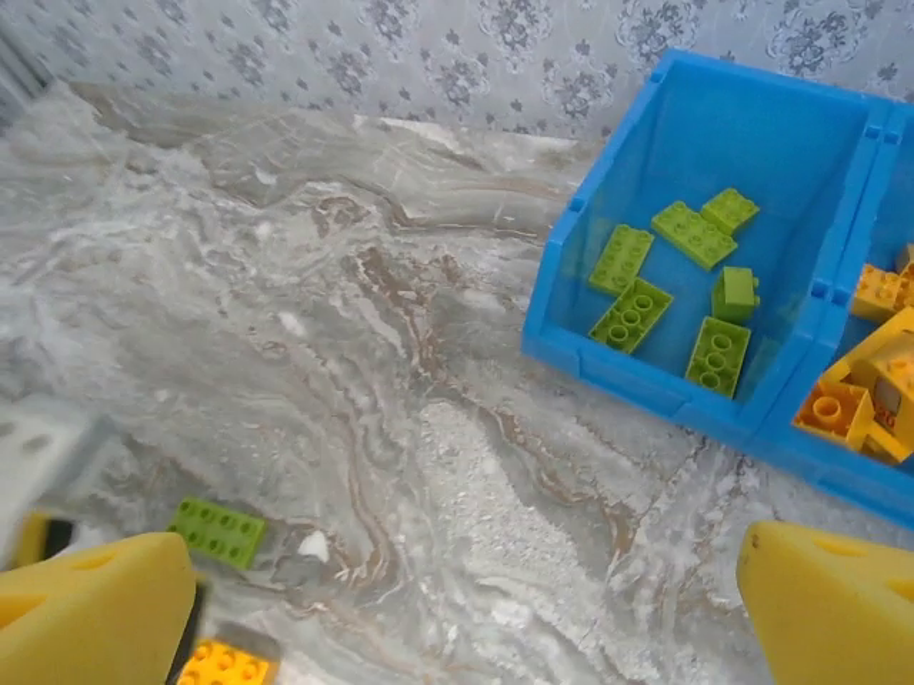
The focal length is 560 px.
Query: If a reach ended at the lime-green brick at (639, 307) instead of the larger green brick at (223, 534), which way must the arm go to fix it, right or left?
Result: left
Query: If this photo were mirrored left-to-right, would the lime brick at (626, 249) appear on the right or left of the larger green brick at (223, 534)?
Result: left
